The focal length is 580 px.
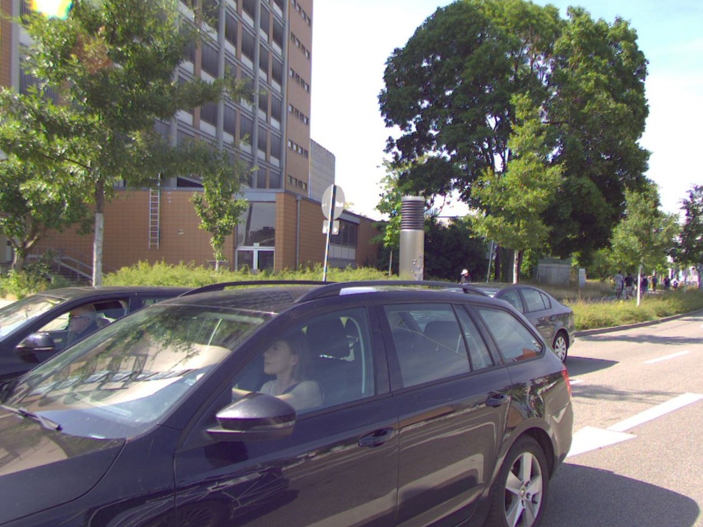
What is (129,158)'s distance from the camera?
23.3ft

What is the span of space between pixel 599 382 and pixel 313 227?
2277cm

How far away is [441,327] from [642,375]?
7.29 meters

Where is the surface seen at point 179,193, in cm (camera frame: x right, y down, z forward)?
(-846, -328, 2782)

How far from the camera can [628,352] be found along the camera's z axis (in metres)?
12.3

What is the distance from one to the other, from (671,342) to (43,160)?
47.1 ft

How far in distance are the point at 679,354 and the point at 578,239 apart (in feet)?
95.2

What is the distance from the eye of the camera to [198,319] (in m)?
2.57

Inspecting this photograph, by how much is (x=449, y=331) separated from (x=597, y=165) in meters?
32.5

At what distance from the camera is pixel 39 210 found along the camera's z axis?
2309 centimetres

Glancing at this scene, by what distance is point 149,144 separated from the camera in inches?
295

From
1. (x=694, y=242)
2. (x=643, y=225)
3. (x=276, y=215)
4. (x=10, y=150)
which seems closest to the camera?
(x=10, y=150)

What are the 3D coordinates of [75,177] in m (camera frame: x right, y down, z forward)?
(-3.89, -1.16, 7.90)

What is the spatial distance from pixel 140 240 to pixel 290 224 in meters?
7.58

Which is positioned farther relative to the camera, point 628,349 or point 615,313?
point 615,313

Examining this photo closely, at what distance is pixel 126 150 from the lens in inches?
308

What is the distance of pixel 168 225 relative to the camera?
27863 millimetres

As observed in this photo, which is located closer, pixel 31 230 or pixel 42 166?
pixel 42 166

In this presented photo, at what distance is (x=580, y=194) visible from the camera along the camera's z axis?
32.7m

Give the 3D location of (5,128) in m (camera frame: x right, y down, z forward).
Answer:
(-4.49, -1.68, 7.23)

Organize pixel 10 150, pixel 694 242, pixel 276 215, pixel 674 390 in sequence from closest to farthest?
pixel 10 150
pixel 674 390
pixel 276 215
pixel 694 242

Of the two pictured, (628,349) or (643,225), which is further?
(643,225)

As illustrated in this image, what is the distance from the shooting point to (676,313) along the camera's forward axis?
85.8ft
